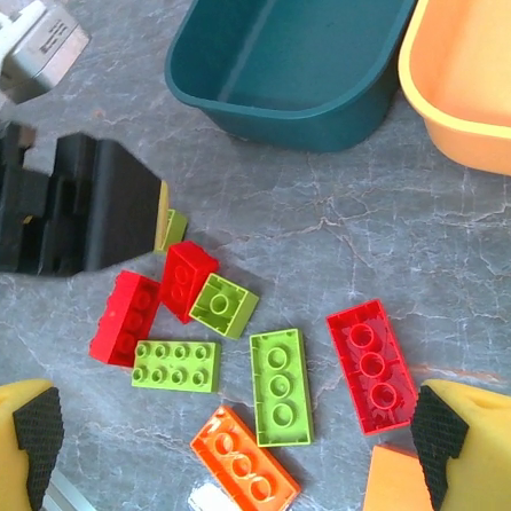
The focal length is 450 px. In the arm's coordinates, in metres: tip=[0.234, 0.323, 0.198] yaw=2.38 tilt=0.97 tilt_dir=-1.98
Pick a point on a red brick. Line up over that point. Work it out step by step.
Red brick: at (370, 364)
Where the gripper would land: (382, 420)
Gap right in the image ≈ -0.002 m
Gap up in the image ≈ 0.028 m
Image right, in the arm's axes = (cos(yaw), sin(yaw)) = (cos(2.38), sin(2.38)) = (-0.724, 0.690)
Image up, in the arm's axes = (-sin(yaw), cos(yaw)) = (-0.690, -0.724)
Move = gap right × image right + gap up × image up = -0.002 × (-0.724, 0.690) + 0.028 × (-0.690, -0.724) = (-0.018, -0.022) m
Goal = tip + move = (0.234, 0.323) + (-0.018, -0.022) = (0.216, 0.301) m
Length of the move = √((-0.018)² + (-0.022)²) = 0.028 m
Lined up before moving (within 0.02 m)? 0.028 ≥ 0.02, so no
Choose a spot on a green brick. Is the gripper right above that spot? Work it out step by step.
Green brick: at (278, 386)
Where the gripper would land: (382, 420)
Gap right in the image ≈ -0.058 m
Gap up in the image ≈ 0.020 m
Image right, in the arm's axes = (cos(yaw), sin(yaw)) = (cos(2.38), sin(2.38)) = (-0.724, 0.690)
Image up, in the arm's axes = (-sin(yaw), cos(yaw)) = (-0.690, -0.724)
Move = gap right × image right + gap up × image up = -0.058 × (-0.724, 0.690) + 0.020 × (-0.690, -0.724) = (0.028, -0.054) m
Goal = tip + move = (0.234, 0.323) + (0.028, -0.054) = (0.262, 0.269) m
Length of the move = √(0.028² + (-0.054)²) = 0.061 m
Lined up (within 0.02 m)? 0.061 ≥ 0.02, so no
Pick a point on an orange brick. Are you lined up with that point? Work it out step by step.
Orange brick: at (242, 457)
Where the gripper would land: (382, 420)
Gap right in the image ≈ -0.082 m
Gap up in the image ≈ -0.018 m
Image right, in the arm's axes = (cos(yaw), sin(yaw)) = (cos(2.38), sin(2.38)) = (-0.724, 0.690)
Image up, in the arm's axes = (-sin(yaw), cos(yaw)) = (-0.690, -0.724)
Move = gap right × image right + gap up × image up = -0.082 × (-0.724, 0.690) + (-0.018) × (-0.690, -0.724) = (0.072, -0.044) m
Goal = tip + move = (0.234, 0.323) + (0.072, -0.044) = (0.306, 0.279) m
Length of the move = √(0.072² + (-0.044)²) = 0.084 m
Lined up (within 0.02 m)? 0.084 ≥ 0.02, so no
